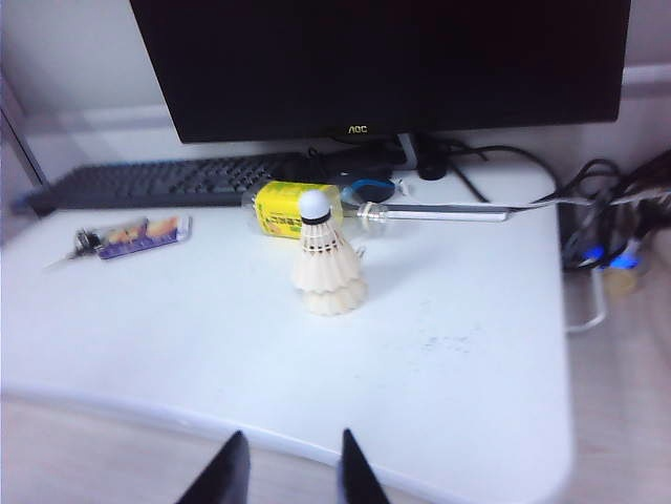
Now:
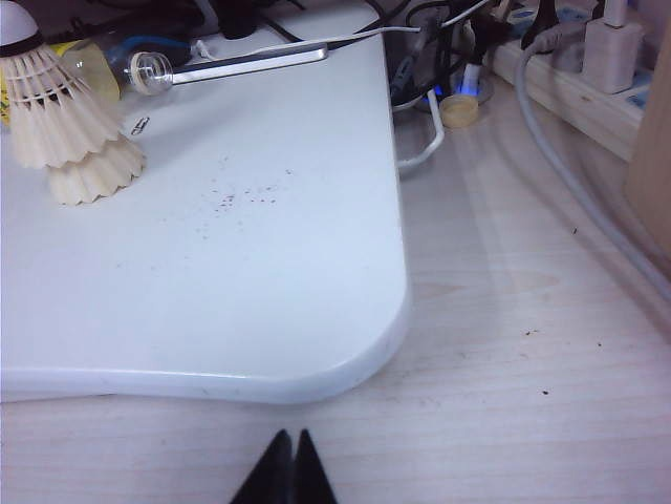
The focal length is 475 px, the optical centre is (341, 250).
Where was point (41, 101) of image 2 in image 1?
[321, 252]
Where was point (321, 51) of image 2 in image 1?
[503, 215]
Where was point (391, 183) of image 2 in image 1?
[561, 360]
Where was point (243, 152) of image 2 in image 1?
[441, 299]
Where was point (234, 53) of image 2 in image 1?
[430, 198]
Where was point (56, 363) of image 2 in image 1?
[322, 443]
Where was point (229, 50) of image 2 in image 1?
[424, 193]
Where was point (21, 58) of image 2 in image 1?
[317, 226]
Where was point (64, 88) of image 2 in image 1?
[335, 244]
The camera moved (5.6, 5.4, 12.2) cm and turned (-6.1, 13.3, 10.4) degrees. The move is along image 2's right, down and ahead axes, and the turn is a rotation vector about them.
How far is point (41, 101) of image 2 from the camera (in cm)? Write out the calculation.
Same point in image 1: (321, 252)
Lens distortion: small
With the camera's turn undone = (321, 252) rotated by (6.1, -13.3, -10.4) degrees = (204, 214)
Shift in x = 204 − 41 = 163 px
Pixels from centre = 204 − 341 = -137 px
Depth = (focal length × move right − pixels from centre × move ahead) ÷ shift = (475 × 5.6 − (-137) × 12.2) ÷ 163 = (2660 − (-1671.4)) ÷ 163 = 4331.4 ÷ 163 = 26.6 cm
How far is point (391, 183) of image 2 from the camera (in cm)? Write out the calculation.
Same point in image 1: (561, 360)
Lens distortion: small
With the camera's turn undone = (561, 360) rotated by (6.1, -13.3, -10.4) degrees = (446, 273)
Shift in y = 273 − 183 = 90 px
Pixels from centre = 273 − 250 = 23 px
Depth = (focal length × move down − pixels from centre × move ahead) ÷ shift = (475 × 5.4 − 23 × 12.2) ÷ 90 = (2565 − 280.6) ÷ 90 = 2284.4 ÷ 90 = 25.4 cm
